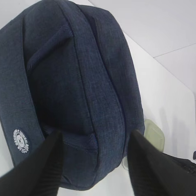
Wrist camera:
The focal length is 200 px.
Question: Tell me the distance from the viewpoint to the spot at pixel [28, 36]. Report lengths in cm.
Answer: It's 22.5 centimeters away.

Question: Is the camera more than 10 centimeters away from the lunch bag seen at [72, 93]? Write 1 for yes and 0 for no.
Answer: 1

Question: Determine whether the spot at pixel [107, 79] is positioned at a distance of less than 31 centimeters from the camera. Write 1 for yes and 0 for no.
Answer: 1

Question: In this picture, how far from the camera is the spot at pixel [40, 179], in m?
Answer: 0.074 meters or so.

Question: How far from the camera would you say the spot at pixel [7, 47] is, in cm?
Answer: It's roughly 24.7 centimeters from the lens.

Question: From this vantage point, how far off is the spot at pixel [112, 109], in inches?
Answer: Roughly 8.3 inches.

